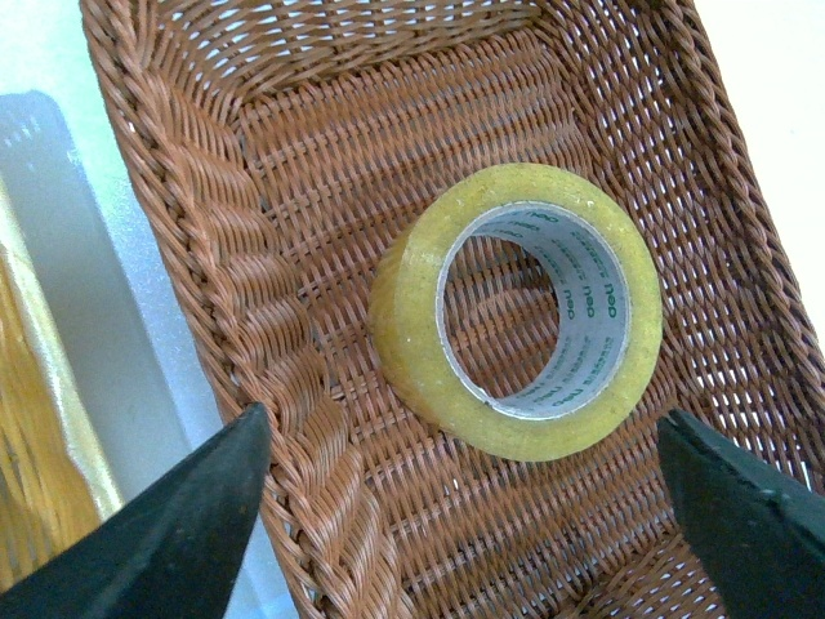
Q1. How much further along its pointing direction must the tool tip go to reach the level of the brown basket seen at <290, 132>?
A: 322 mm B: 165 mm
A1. B

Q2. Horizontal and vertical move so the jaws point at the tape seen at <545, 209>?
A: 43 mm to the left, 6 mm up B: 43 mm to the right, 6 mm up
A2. B

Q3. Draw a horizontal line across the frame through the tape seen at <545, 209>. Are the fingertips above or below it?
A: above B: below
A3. B

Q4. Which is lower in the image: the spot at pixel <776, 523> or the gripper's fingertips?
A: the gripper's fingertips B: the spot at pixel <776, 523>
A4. B

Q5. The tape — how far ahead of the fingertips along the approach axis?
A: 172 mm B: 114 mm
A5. B

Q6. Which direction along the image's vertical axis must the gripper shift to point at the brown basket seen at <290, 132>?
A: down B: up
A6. B

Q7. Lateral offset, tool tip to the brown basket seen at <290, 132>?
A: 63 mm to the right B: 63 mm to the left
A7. B

